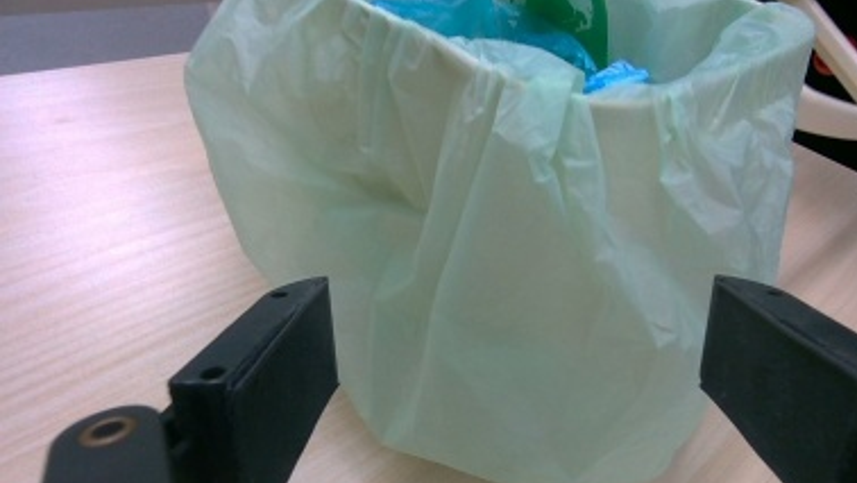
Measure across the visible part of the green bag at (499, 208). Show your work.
True size ≈ 11.7 cm
Endpoints: (499, 41), (499, 481)
Size in the image = 481 − 41 = 440 px
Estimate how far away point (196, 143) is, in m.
0.323
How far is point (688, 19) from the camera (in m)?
0.207
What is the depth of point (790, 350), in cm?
7.4
